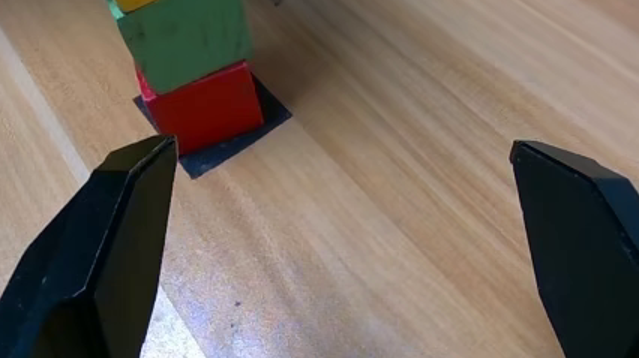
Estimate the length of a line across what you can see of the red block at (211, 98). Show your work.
Real span: about 4.0 cm
Edge pixels: (151, 114), (254, 87)
Span in the image = sqrt((254 - 151)^2 + (114 - 87)^2) = 106 px
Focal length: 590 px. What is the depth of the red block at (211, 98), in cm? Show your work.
Distance = focal length * real span / span in the image = 590 * 4.0 / 106 = 22.3 cm
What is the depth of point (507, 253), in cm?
20.4
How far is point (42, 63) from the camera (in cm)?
28.3
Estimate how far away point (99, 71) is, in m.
0.276
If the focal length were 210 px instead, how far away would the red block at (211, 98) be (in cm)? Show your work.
Distance = focal length * real span / span in the image = 210 * 4.0 / 106 = 7.9 cm
